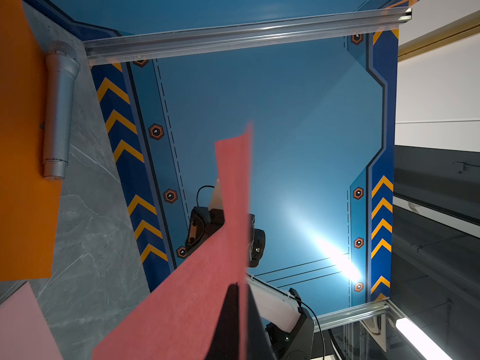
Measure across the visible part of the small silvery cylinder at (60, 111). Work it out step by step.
Real size: about 23.0 cm
Edges: (58, 179), (63, 41)
Size in the image = sqrt((63 - 58)^2 + (179 - 41)^2) = 138 px
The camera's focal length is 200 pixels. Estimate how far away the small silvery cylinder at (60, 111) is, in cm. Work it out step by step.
Distance from the camera = focal length * real size / size in the image = 200 * 23.0 / 138 = 33.3 cm
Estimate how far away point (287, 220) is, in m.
0.75
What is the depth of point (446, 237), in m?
2.11
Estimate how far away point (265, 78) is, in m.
0.64
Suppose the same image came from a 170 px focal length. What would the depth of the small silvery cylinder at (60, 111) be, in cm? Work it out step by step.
Distance from the camera = focal length * real size / size in the image = 170 * 23.0 / 138 = 28.3 cm
